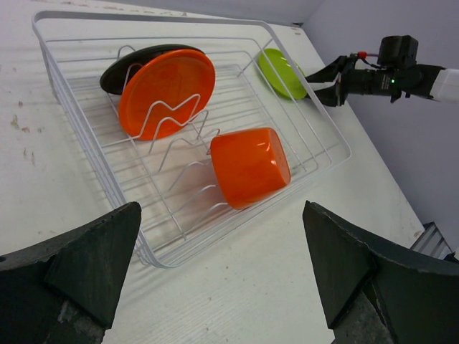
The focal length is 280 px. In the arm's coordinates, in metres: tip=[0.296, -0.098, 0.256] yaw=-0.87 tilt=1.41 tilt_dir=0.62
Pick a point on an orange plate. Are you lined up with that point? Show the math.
Orange plate: at (179, 74)
Spot straight below the gripper: (124, 288)
Error right in the image ≈ -0.003 m
Error up in the image ≈ 0.245 m
Image right, in the arm's axes = (cos(yaw), sin(yaw)) = (cos(-0.87), sin(-0.87)) = (0.645, -0.764)
Image up, in the arm's axes = (-sin(yaw), cos(yaw)) = (0.764, 0.645)
Move = error right × image right + error up × image up = -0.003 × (0.645, -0.764) + 0.245 × (0.764, 0.645) = (0.185, 0.160) m
New position = tip + move = (0.296, -0.098) + (0.185, 0.160) = (0.481, 0.062) m
Length of the move = √(0.185² + 0.160²) = 0.245 m
Lined up (within 0.02 m)? 0.245 ≥ 0.02, so no
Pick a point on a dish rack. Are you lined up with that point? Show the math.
Dish rack: at (166, 173)
Spot straight below the gripper: (124, 288)
Error right in the image ≈ 0.029 m
Error up in the image ≈ 0.164 m
Image right, in the arm's axes = (cos(yaw), sin(yaw)) = (cos(-0.87), sin(-0.87)) = (0.645, -0.764)
Image up, in the arm's axes = (-sin(yaw), cos(yaw)) = (0.764, 0.645)
Move = error right × image right + error up × image up = 0.029 × (0.645, -0.764) + 0.164 × (0.764, 0.645) = (0.144, 0.084) m
New position = tip + move = (0.296, -0.098) + (0.144, 0.084) = (0.440, -0.014) m
Length of the move = √(0.144² + 0.084²) = 0.167 m
Lined up (within 0.02 m)? 0.167 ≥ 0.02, so no
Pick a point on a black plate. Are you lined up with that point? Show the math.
Black plate: at (113, 77)
Spot straight below the gripper: (124, 288)
Error right in the image ≈ -0.077 m
Error up in the image ≈ 0.231 m
Image right, in the arm's axes = (cos(yaw), sin(yaw)) = (cos(-0.87), sin(-0.87)) = (0.645, -0.764)
Image up, in the arm's axes = (-sin(yaw), cos(yaw)) = (0.764, 0.645)
Move = error right × image right + error up × image up = -0.077 × (0.645, -0.764) + 0.231 × (0.764, 0.645) = (0.127, 0.208) m
New position = tip + move = (0.296, -0.098) + (0.127, 0.208) = (0.423, 0.110) m
Length of the move = √(0.127² + 0.208²) = 0.244 m
Lined up (within 0.02 m)? 0.244 ≥ 0.02, so no
